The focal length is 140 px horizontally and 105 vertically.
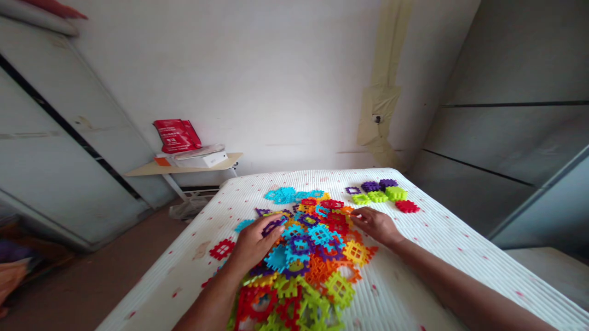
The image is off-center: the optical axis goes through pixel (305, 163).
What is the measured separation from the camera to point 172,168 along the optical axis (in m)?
1.23

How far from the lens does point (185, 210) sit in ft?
4.15

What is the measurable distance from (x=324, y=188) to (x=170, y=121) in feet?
4.48

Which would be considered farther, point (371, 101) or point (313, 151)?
point (313, 151)

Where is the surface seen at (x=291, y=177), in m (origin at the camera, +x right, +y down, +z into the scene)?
(-0.068, 0.089, 0.711)

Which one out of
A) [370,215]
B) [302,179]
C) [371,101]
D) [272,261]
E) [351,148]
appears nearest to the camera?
[272,261]

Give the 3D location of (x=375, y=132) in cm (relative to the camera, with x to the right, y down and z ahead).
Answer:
(60.0, -35.1, 124.7)

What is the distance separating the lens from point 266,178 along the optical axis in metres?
0.71

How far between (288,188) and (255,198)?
13.7 cm

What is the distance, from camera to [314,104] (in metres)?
1.19

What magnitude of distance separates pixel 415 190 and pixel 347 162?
0.88 metres

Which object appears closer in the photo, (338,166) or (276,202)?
(276,202)

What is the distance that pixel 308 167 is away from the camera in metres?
1.47

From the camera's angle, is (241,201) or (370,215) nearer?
(370,215)

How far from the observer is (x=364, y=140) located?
1294mm

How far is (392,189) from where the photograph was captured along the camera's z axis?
1.650ft

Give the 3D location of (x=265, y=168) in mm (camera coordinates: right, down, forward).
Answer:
(-417, 61, 1487)

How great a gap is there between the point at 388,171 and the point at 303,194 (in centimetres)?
44.2

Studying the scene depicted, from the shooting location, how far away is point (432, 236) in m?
0.37

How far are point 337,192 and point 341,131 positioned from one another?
0.89m

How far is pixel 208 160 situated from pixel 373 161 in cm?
143.5

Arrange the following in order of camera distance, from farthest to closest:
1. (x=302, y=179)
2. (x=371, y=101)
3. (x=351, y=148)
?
(x=351, y=148) → (x=371, y=101) → (x=302, y=179)

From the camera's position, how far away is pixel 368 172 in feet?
2.30
